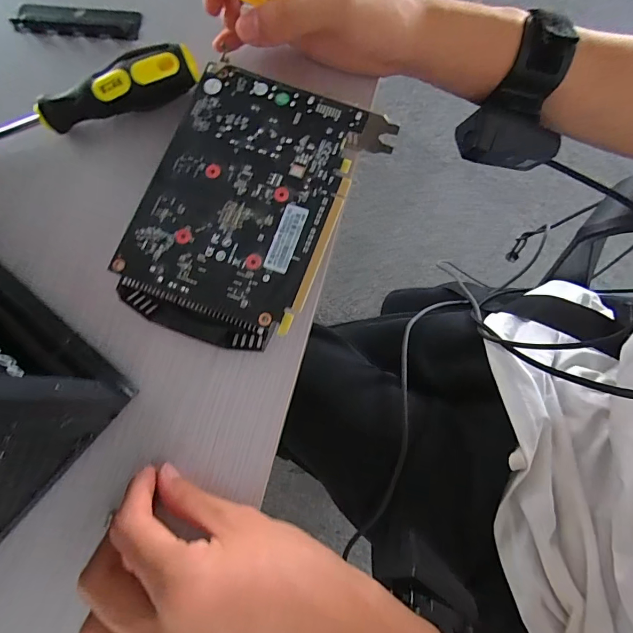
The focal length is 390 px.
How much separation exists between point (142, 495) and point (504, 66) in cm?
34.5

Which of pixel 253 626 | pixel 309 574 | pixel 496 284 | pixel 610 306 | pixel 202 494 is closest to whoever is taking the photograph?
pixel 253 626

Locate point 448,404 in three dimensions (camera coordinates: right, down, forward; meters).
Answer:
(0.128, 0.086, 0.381)

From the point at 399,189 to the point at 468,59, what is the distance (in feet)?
2.892

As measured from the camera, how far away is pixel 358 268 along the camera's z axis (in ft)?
3.439

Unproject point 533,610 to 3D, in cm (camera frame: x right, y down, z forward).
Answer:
(17.2, 23.3, 30.9)

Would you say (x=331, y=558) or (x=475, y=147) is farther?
(x=475, y=147)

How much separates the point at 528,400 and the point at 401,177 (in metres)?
0.924

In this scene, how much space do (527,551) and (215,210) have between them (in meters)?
0.348

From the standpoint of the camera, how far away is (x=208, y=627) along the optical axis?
0.161m

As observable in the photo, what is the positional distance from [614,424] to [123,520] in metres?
0.314

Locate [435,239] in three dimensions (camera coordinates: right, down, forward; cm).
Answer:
(32.6, -21.2, 107.5)

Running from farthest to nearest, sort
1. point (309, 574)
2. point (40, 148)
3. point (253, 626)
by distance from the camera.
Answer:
point (40, 148) → point (309, 574) → point (253, 626)

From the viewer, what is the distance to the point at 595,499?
0.305 m

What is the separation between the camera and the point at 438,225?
42.64 inches

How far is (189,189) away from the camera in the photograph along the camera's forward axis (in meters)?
0.228

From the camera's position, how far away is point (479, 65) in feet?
0.867

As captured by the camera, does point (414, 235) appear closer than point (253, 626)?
No

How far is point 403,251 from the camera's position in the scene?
106.3 cm

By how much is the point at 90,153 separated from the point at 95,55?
9.1 centimetres

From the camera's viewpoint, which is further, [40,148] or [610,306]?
[610,306]

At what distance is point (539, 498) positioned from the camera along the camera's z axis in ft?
1.017

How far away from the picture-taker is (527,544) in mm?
314
